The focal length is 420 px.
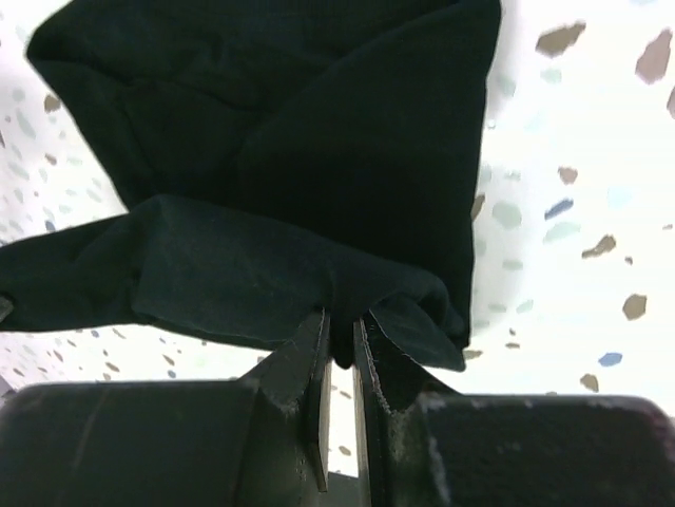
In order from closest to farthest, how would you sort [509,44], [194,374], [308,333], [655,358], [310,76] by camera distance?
[308,333] → [509,44] → [310,76] → [655,358] → [194,374]

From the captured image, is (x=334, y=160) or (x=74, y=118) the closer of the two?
(x=334, y=160)

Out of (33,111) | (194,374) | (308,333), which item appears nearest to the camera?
(308,333)

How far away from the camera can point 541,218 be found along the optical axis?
23.0 cm

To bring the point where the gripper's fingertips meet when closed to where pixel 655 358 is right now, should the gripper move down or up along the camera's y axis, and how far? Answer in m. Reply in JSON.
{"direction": "down", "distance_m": 0.044}

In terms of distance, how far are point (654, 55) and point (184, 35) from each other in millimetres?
231

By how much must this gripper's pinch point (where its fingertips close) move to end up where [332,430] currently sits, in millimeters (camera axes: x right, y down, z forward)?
(-12, 157, 275)

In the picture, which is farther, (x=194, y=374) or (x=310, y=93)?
(x=194, y=374)

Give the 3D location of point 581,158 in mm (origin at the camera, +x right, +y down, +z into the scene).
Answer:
(118, -51, 206)

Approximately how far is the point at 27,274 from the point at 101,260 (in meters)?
0.037

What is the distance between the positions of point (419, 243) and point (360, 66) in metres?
0.102

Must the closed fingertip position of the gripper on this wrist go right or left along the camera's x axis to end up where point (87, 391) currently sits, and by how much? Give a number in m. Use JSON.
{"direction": "left", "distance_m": 0.020}

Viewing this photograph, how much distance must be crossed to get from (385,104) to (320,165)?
0.051 meters

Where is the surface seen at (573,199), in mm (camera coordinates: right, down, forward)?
(121, -32, 219)

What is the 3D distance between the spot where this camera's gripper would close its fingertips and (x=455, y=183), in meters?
0.113

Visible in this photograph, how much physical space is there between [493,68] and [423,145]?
0.048 metres

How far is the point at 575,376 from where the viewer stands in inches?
11.27

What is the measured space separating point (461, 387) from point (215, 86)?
277 mm

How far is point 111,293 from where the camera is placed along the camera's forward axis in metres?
0.217

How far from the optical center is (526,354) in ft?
0.947

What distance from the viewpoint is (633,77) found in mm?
181

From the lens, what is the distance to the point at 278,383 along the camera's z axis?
0.255ft

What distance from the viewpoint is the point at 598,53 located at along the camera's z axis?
180mm

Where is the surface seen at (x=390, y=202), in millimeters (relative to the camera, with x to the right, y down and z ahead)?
(25, -33, 237)

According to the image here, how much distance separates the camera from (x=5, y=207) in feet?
1.253

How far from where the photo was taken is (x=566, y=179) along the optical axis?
0.214 metres
